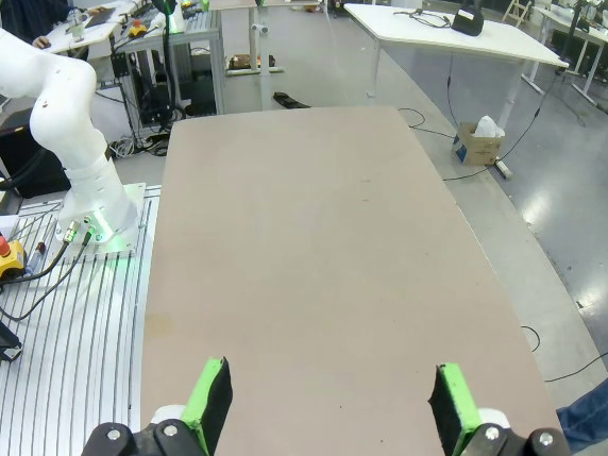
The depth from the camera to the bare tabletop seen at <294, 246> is 0.65 metres.
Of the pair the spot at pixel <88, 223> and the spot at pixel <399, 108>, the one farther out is the spot at pixel <399, 108>.
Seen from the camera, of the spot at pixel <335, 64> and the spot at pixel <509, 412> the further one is the spot at pixel <335, 64>.
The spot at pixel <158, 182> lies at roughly 2.10 metres from the camera.
